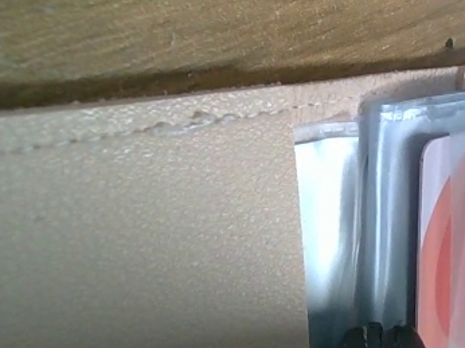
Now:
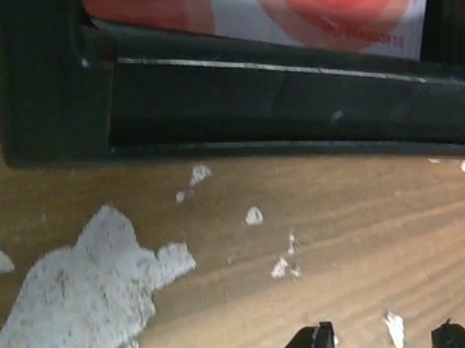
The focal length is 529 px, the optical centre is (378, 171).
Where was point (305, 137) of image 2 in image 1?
moved
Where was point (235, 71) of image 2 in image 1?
moved
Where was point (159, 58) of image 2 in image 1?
moved
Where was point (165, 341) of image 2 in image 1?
out of view
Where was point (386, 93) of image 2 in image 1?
moved
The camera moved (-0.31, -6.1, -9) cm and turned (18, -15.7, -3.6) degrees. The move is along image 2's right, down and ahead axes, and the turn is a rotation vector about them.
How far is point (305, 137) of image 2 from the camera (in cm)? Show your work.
Same point in image 1: it moved, so can't triangulate
Depth by eye ≈ 11.1 cm
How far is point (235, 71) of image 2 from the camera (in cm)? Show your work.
Same point in image 1: it moved, so can't triangulate
Depth by eye ≈ 9.1 cm
